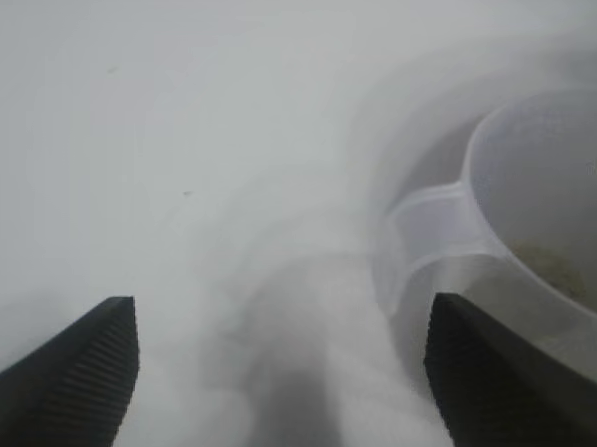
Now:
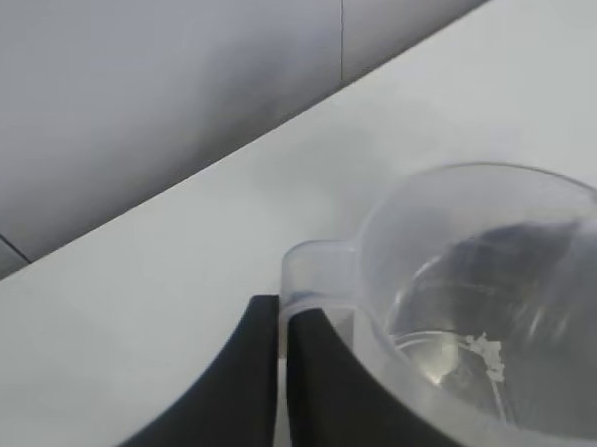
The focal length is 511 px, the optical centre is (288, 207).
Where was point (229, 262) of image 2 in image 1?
[427, 4]
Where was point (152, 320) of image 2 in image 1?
[312, 27]
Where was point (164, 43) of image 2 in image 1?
out of view
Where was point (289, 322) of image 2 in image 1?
on the gripper
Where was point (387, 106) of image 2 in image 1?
out of view
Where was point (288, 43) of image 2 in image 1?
out of view
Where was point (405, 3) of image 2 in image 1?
out of view
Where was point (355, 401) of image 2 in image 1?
on the gripper
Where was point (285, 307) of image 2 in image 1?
on the gripper
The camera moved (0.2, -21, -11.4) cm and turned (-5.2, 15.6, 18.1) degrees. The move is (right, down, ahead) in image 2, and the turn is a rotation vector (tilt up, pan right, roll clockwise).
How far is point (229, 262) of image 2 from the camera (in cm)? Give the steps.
Match in image 1: (427, 4)
Lens distortion: small
Corrected for the turn = (427, 4) rotated by (5.2, -15.6, -18.1) degrees = (211, -59)
Parallax in y = -59 - 262 = -321 px
Pixels from centre = -59 - 207 = -266 px
Depth = (focal length · move down - pixels from centre · move ahead) / parallax = (511 · (-21) - (-266) · (-11.4)) / (-321) = (-10731 - 3032.4) / (-321) = -13763.4 / (-321) = 42.9 cm
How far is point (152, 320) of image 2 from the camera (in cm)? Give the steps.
Match in image 1: (312, 27)
Lens distortion: small
Corrected for the turn = (312, 27) rotated by (5.2, -15.6, -18.1) degrees = (101, -11)
Parallax in y = -11 - 320 = -331 px
Pixels from centre = -11 - 207 = -218 px
Depth = (focal length · move down - pixels from centre · move ahead) / parallax = (511 · (-21) - (-218) · (-11.4)) / (-331) = (-10731 - 2485.2) / (-331) = -13216.2 / (-331) = 39.9 cm
